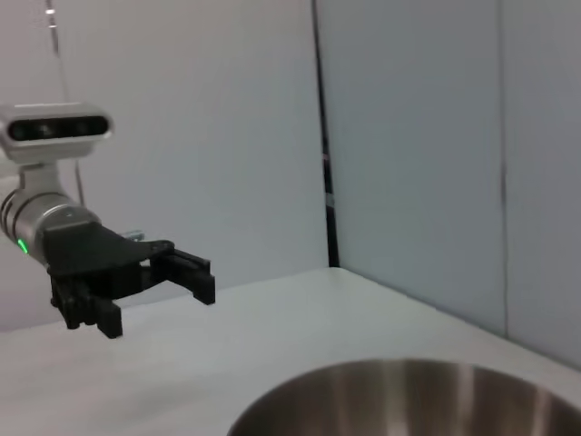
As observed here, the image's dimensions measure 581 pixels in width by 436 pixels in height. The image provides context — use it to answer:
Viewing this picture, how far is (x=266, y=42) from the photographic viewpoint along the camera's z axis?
2.977 feet

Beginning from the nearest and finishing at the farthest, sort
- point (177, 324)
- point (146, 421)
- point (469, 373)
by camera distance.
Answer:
point (469, 373), point (146, 421), point (177, 324)

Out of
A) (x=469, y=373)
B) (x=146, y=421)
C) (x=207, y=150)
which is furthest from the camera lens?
(x=207, y=150)

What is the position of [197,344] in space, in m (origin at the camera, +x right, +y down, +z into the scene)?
(-0.125, 0.158, 0.695)

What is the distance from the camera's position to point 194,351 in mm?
676

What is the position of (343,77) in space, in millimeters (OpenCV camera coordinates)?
(76, -230, 896)

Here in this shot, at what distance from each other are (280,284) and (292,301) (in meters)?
0.092

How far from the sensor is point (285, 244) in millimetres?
968

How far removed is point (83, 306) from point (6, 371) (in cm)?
35.9

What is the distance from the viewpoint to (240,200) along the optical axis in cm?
91.9

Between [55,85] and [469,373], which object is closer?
[469,373]

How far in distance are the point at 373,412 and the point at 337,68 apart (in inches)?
25.04

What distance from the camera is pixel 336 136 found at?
95.3 centimetres

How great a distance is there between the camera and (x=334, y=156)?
969 millimetres

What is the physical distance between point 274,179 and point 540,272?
18.76 inches

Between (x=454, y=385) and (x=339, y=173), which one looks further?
(x=339, y=173)

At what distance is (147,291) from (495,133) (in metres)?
0.563

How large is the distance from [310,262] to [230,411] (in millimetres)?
483

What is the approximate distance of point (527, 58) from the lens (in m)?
0.562

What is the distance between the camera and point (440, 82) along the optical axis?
68.6cm

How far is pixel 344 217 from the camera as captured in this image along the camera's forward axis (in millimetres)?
975

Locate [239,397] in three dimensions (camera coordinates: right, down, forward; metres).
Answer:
(-0.058, 0.180, 0.558)
